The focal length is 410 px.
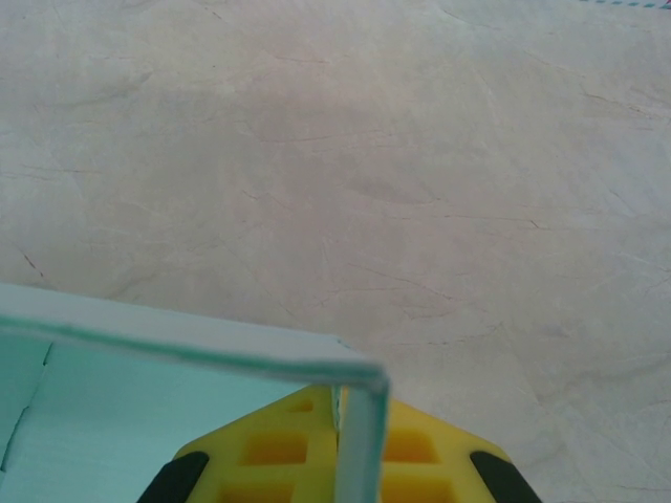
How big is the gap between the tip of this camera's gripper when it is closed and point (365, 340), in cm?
11.3

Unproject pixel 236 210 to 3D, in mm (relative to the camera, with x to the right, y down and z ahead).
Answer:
(-53, -24, 232)

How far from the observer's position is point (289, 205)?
0.233m

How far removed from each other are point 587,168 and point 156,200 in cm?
25.4

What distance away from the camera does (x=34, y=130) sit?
25.2 centimetres

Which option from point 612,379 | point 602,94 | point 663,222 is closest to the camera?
point 612,379

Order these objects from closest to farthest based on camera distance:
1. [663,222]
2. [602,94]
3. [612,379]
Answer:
[612,379], [663,222], [602,94]

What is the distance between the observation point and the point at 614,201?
0.776ft

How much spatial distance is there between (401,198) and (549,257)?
87mm

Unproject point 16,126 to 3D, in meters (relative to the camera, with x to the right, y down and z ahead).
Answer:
(-0.195, -0.078, 0.253)

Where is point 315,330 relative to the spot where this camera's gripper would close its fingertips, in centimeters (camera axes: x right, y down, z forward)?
(-0.9, 0.4, 11.3)

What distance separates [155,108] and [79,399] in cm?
17.4

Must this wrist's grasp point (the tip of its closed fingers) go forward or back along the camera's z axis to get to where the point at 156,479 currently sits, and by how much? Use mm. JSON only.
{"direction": "back", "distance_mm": 35}

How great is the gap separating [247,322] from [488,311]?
0.122m

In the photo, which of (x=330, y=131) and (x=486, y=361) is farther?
(x=330, y=131)

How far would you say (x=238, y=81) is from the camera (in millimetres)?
268

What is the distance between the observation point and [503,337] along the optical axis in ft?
0.674

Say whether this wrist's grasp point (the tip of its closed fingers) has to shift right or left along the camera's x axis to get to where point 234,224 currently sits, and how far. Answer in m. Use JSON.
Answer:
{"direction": "left", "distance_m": 0.055}

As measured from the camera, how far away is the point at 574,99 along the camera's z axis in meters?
0.266

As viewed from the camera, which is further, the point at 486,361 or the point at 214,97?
the point at 214,97

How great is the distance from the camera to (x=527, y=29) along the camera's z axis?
0.950 feet

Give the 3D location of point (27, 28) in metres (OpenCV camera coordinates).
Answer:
(-0.211, -0.156, 0.285)

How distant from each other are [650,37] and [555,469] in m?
0.298

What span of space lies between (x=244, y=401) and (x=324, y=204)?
112mm

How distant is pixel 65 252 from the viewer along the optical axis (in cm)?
22.1

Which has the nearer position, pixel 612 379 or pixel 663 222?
pixel 612 379

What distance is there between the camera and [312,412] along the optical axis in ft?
0.255
